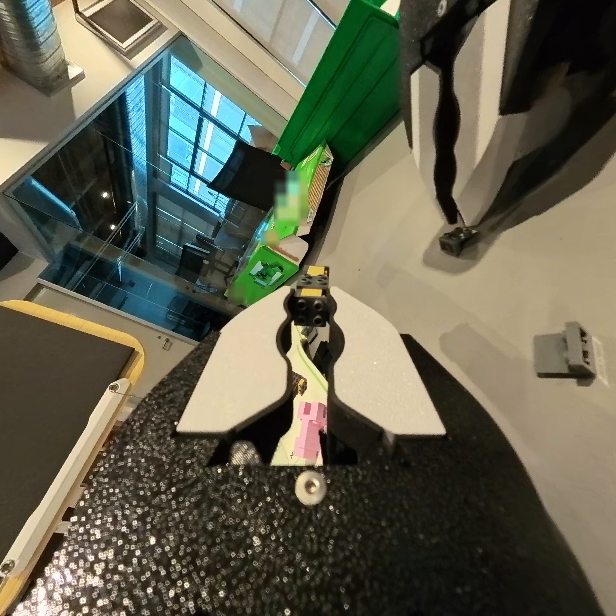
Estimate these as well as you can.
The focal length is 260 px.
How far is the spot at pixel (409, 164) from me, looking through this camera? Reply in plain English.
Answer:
It's about 11.0 in away.
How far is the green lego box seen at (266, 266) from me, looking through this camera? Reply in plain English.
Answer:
About 18.2 in.
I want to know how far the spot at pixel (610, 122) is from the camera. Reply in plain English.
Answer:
4.8 in, roughly.
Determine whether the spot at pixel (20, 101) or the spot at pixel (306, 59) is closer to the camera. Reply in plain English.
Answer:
The spot at pixel (20, 101) is the nearer one.
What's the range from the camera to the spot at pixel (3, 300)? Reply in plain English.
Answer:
That's 109.7 in.
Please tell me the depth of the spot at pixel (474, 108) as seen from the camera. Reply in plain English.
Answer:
About 4.9 in from the camera.
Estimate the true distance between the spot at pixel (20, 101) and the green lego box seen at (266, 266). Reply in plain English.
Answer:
roughly 133.2 in
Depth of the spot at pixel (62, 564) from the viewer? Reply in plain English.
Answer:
Maybe 1.7 in.
